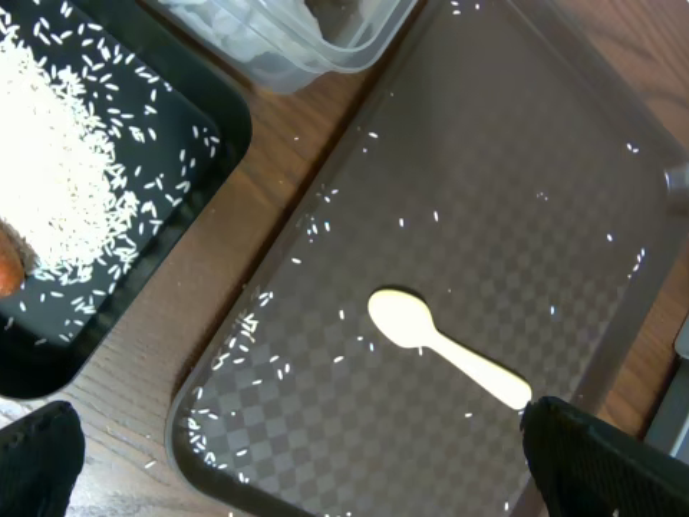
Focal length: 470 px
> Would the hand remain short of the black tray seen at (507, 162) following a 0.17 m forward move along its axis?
yes
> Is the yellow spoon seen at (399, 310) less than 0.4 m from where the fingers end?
yes
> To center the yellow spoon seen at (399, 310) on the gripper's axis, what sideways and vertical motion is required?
0.069 m right, 0.100 m down
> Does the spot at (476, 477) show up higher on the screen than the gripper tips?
no
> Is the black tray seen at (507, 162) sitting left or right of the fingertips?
right
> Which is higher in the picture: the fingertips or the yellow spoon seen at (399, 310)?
the yellow spoon seen at (399, 310)
